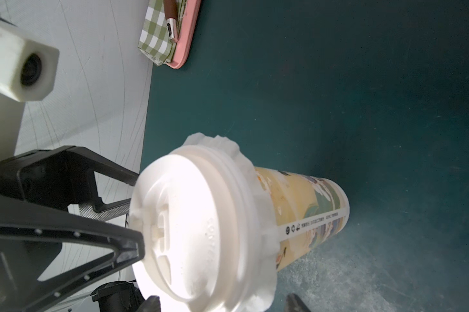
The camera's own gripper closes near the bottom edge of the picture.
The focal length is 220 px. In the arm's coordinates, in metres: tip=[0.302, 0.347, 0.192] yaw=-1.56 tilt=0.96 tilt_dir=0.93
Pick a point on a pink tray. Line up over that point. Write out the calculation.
Pink tray: pixel (186, 40)
Spot straight below the gripper: (217, 309)
Offset right in the image ≈ -0.261 m
Offset up in the image ≈ 0.327 m
Image right, in the arm's axes = (cos(yaw), sin(yaw)) = (cos(-1.56), sin(-1.56)) = (0.011, -1.000)
Image up, in the arm's axes = (-sin(yaw), cos(yaw)) = (1.000, 0.011)
Move = offset right * image right + offset up * image up = -0.261 * (0.011, -1.000) + 0.327 * (1.000, 0.011) = (0.324, 0.265) m
Target = tip + move = (0.302, 0.347) + (0.324, 0.265) = (0.626, 0.612) m
Distance to move = sqrt(0.324^2 + 0.265^2) = 0.419 m
Lined up already (within 0.02 m)? 0.419 >= 0.02, so no
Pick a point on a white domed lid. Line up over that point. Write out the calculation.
White domed lid: pixel (196, 238)
Spot straight below the gripper: (217, 309)
Offset right in the image ≈ -0.011 m
Offset up in the image ≈ 0.028 m
Image right, in the arm's axes = (cos(yaw), sin(yaw)) = (cos(-1.56), sin(-1.56)) = (0.011, -1.000)
Image up, in the arm's axes = (-sin(yaw), cos(yaw)) = (1.000, 0.011)
Move = offset right * image right + offset up * image up = -0.011 * (0.011, -1.000) + 0.028 * (1.000, 0.011) = (0.028, 0.011) m
Target = tip + move = (0.302, 0.347) + (0.028, 0.011) = (0.330, 0.358) m
Distance to move = sqrt(0.028^2 + 0.011^2) = 0.030 m
Lined up already (within 0.02 m)? 0.030 >= 0.02, so no
